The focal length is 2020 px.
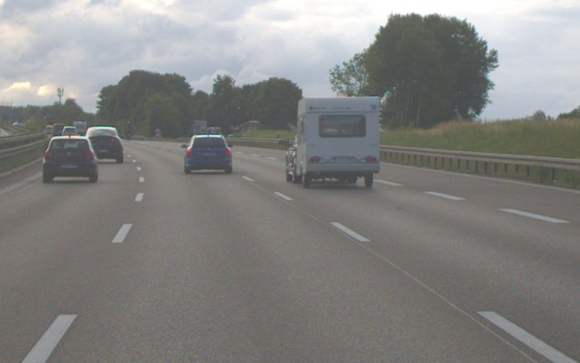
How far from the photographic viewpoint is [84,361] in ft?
44.8

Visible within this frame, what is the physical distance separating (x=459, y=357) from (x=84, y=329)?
332 cm

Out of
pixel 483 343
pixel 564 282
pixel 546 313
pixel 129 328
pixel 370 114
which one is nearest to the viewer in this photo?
pixel 483 343

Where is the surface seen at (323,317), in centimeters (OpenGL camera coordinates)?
(28, -113, -1696)

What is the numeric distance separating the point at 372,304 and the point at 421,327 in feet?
6.90

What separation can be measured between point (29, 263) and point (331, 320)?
802 centimetres

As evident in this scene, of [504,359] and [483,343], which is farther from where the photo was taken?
[483,343]

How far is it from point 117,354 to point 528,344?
297 cm

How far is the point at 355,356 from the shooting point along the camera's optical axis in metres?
14.1

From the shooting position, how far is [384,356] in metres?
14.0

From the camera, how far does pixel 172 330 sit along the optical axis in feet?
52.0

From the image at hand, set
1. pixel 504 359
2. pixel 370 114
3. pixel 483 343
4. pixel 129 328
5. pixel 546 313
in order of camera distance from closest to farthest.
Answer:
pixel 504 359 < pixel 483 343 < pixel 129 328 < pixel 546 313 < pixel 370 114

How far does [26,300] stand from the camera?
18.7 metres

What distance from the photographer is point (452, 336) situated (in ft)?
50.4

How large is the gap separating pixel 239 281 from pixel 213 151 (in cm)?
5156

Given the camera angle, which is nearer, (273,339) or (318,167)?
(273,339)

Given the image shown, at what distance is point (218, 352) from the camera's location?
561 inches

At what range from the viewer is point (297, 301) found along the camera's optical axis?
18496mm

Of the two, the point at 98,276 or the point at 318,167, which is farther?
the point at 318,167

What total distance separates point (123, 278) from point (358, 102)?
3296cm

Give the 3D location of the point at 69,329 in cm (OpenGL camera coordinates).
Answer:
(-172, -114, -1580)

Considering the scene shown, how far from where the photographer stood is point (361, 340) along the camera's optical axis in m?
15.1

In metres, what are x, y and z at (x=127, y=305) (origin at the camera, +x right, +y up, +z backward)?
(-1.44, -1.10, -18.02)
